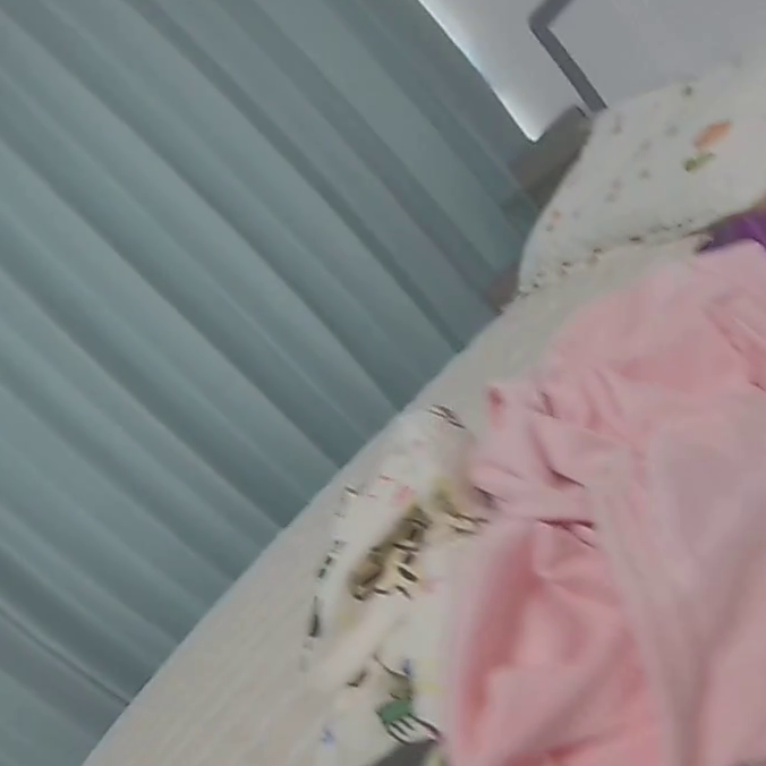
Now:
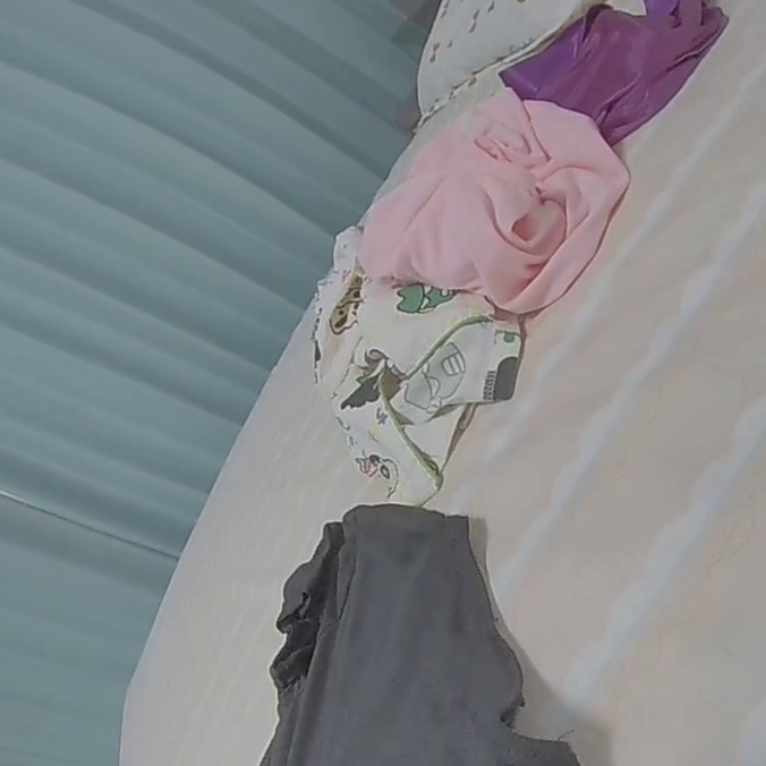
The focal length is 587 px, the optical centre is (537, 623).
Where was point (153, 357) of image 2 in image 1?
[157, 474]
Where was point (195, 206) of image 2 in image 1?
[249, 324]
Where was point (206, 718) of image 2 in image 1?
out of view
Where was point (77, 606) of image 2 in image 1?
out of view
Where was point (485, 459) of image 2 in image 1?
out of view
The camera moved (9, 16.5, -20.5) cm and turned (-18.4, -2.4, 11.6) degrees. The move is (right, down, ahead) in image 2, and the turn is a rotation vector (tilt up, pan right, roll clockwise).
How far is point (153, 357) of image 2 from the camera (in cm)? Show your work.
In image 1: (157, 474)
Lens distortion: too large to triangulate
Depth ≈ 127.2 cm
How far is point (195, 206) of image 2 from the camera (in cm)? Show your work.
In image 1: (249, 324)
Lens distortion: too large to triangulate
Depth ≈ 113.6 cm
